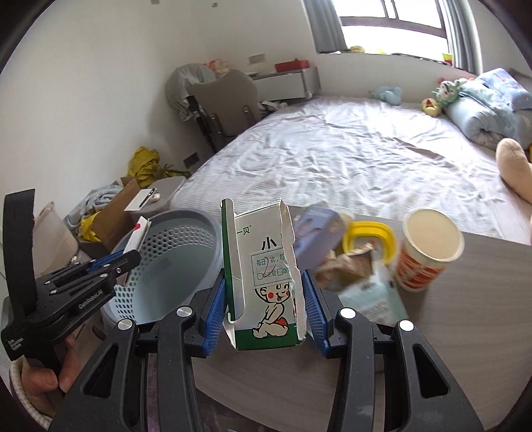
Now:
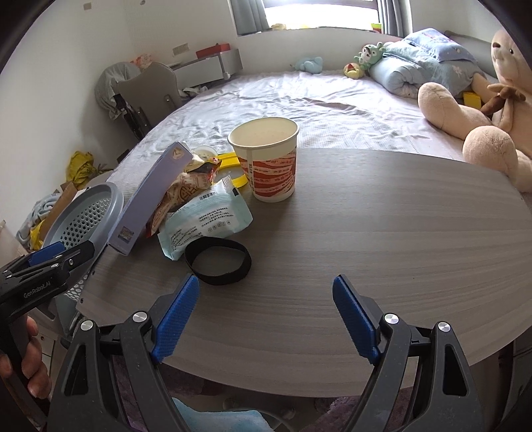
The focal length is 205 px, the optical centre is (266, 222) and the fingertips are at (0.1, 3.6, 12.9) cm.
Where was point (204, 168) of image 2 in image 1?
[367, 255]
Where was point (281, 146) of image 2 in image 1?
[452, 260]
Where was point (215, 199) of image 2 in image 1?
[376, 293]
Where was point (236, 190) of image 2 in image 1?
[393, 282]
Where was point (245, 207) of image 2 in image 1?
[399, 301]
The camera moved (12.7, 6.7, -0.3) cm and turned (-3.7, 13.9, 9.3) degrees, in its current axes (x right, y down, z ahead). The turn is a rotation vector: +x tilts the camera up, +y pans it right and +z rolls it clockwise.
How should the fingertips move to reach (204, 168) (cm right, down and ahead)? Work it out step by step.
In image 1: (367, 255)
Lens distortion: too large to triangulate
Estimated depth ≈ 21.9 cm
Right of the camera ≈ -7.0 cm
Down from the camera ≈ -6.1 cm
From the fingertips = (right, down, depth) − fingertips = (-7.0, -6.1, 21.9) − (0.1, 3.6, 12.9) = (-7.1, -9.7, 9.0) cm
Would closing now pinch that exact spot? no
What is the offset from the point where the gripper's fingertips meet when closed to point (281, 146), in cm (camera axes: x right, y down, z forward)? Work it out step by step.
In image 1: (452, 260)
Lens distortion: too large to triangulate
Estimated depth ≈ 17.3 cm
Right of the camera ≈ 1.4 cm
Down from the camera ≈ -6.8 cm
From the fingertips = (right, down, depth) − fingertips = (1.4, -6.8, 17.3) − (0.1, 3.6, 12.9) = (1.3, -10.4, 4.4) cm
Would closing now pinch that exact spot? no
